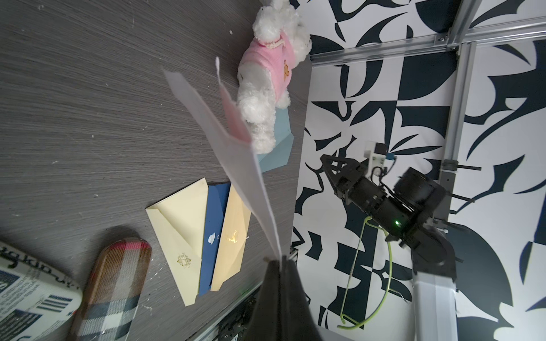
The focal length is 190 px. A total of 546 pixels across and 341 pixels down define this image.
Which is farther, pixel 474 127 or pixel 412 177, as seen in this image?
pixel 474 127

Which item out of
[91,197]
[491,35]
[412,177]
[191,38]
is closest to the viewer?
[91,197]

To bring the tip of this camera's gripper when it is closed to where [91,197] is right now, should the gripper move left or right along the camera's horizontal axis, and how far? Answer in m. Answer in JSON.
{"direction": "left", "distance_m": 0.235}

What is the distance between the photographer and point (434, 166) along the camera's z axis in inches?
22.49

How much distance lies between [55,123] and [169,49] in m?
0.170

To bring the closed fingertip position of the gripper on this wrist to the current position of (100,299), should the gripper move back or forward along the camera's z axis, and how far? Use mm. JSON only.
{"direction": "forward", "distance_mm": 140}

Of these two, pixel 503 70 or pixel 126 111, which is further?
pixel 503 70

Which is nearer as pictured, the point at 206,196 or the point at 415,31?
the point at 206,196

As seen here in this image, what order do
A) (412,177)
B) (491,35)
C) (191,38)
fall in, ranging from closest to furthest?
(191,38) < (412,177) < (491,35)

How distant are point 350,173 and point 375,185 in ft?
0.181

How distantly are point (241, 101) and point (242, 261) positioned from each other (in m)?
0.408

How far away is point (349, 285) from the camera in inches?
27.59

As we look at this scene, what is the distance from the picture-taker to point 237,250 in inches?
16.76

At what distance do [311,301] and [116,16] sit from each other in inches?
37.36

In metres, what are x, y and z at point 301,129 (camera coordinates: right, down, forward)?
(0.087, -0.122, 0.710)

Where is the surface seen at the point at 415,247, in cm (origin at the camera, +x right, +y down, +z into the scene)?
(23.9, 13.7, 33.2)

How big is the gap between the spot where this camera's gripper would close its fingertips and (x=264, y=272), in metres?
0.594

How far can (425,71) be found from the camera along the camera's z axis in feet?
1.914

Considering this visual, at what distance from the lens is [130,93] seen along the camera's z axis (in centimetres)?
26.0

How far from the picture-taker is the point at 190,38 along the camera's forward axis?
0.319 meters

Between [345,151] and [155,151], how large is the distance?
0.606 m

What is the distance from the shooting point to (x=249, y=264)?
0.544 m

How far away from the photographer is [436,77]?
0.570m

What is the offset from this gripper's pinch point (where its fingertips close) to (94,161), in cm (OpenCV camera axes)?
(-23.0, -5.4, 14.2)

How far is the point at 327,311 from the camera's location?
0.746m

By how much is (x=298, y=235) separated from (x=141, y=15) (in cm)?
78.0

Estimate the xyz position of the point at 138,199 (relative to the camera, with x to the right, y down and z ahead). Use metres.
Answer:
(-0.208, 0.050, 0.284)
